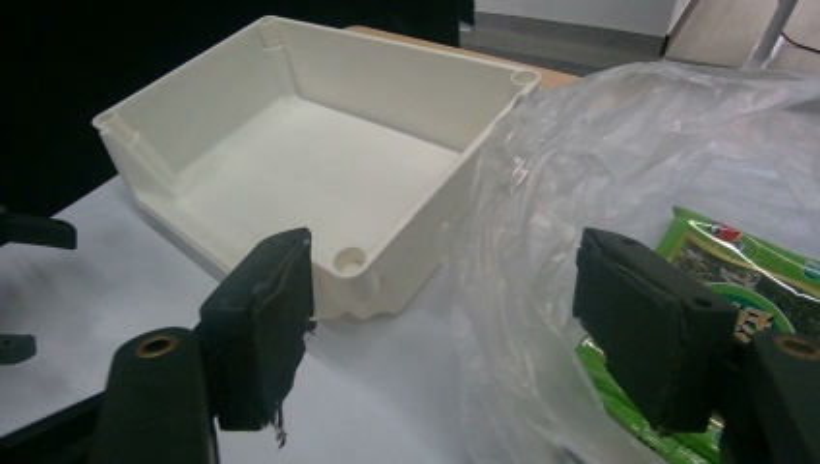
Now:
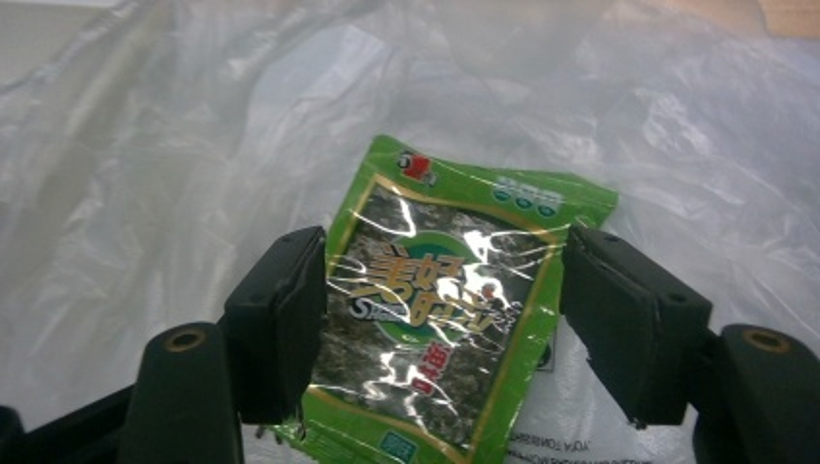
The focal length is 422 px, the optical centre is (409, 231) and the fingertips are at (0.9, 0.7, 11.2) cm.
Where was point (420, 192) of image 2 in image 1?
[729, 255]
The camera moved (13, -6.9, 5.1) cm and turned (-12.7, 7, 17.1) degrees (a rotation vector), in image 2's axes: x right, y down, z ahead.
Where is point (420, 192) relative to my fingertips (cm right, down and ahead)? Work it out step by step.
In image 1: (729, 255)
Lens distortion: small
Without the rotation = (729, 255) rotated by (12.7, -7, -17.1) degrees = (644, 80)
Disparity in x = 644 - 420 = 224 px
Pixels from centre = 644 - 409 = 235 px
Depth = (focal length * move right - pixels from centre * move ahead) / disparity = (422 * 13 - 235 * 5.1) / 224 = (5486 - 1198.5) / 224 = 4287.5 / 224 = 19.1 cm
Right of the camera = (x - centre x) * depth / focal length = (420 - 409) * 19.1 / 422 = 0.5 cm
Down from the camera = (y - centre y) * depth / focal length = (192 - 231) * 19.1 / 422 = -1.8 cm
From the fingertips = (right, down, depth) - fingertips = (0.5, -1.8, 19.1) - (0.9, 0.7, 11.2) = (-0.4, -2.5, 7.9) cm
If I closed now, would that point be between the fingertips? no
